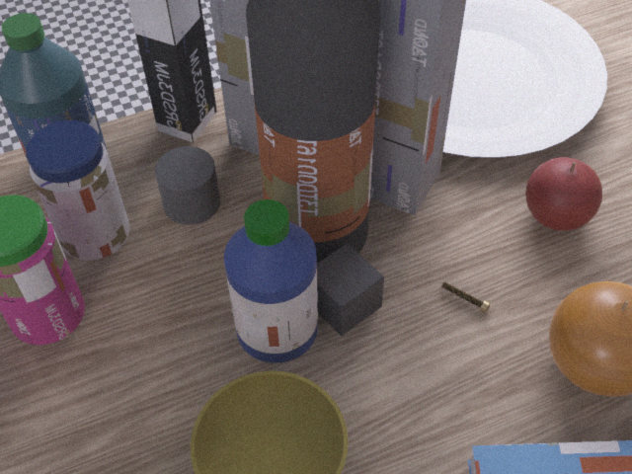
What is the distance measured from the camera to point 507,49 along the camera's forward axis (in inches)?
34.08

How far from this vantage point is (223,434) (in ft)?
1.984

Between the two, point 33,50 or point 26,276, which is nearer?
point 26,276

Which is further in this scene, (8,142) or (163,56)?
(8,142)

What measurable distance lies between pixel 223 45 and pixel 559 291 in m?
0.344

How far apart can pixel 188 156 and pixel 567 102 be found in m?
0.368

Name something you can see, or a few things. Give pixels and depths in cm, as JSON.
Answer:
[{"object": "cube", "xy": [348, 289], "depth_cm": 63.8}, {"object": "cylinder", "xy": [188, 185], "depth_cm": 70.0}]

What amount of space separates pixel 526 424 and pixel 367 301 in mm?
149

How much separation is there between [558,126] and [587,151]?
0.036 meters

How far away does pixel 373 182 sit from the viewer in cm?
73.0

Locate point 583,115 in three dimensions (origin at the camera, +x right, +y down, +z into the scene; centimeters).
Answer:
(25.1, -11.4, 78.3)

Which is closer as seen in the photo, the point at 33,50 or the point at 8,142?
the point at 33,50

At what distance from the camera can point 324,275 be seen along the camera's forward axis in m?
0.646

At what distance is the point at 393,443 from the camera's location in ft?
1.992

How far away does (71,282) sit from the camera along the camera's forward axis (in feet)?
2.101

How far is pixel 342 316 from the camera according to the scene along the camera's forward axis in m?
0.639

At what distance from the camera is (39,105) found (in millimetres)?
668

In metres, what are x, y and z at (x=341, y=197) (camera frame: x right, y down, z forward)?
(0.019, -0.030, 0.633)
